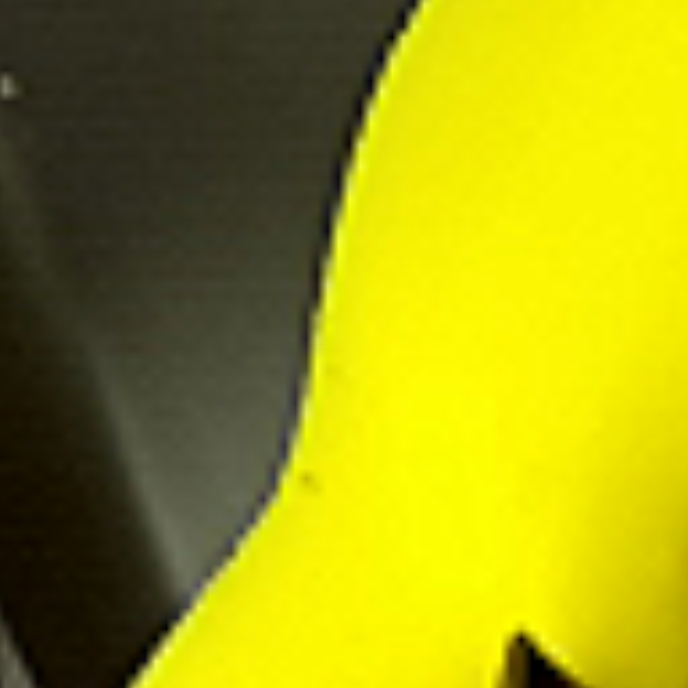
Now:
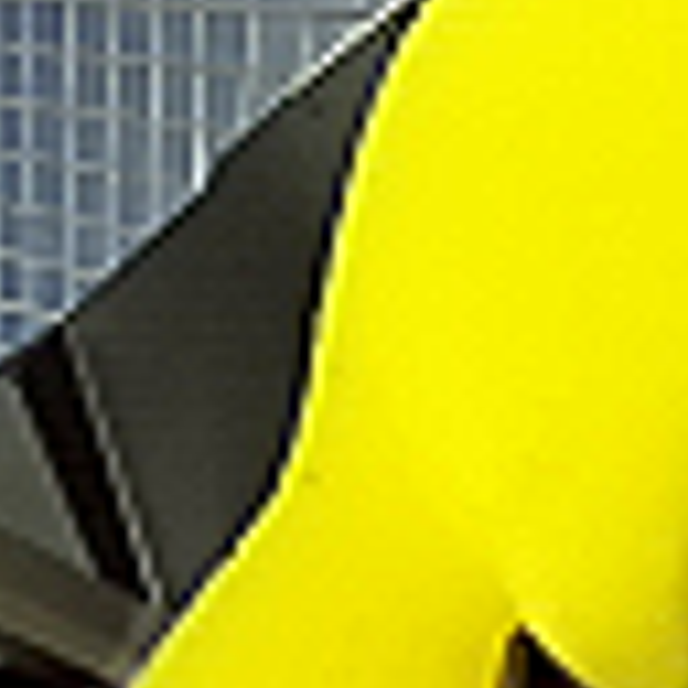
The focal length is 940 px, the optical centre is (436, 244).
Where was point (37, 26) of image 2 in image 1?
out of view
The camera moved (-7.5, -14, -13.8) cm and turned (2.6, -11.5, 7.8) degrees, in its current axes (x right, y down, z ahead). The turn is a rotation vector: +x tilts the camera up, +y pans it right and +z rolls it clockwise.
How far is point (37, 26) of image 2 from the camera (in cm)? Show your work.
In image 1: out of view, so can't triangulate
Depth by eye ~ 88.2 cm
